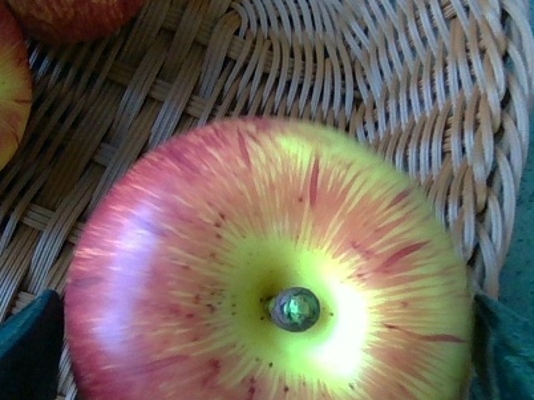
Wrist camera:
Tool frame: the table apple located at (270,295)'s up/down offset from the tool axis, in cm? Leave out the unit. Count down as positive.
-1.6
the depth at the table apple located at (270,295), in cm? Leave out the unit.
8.1
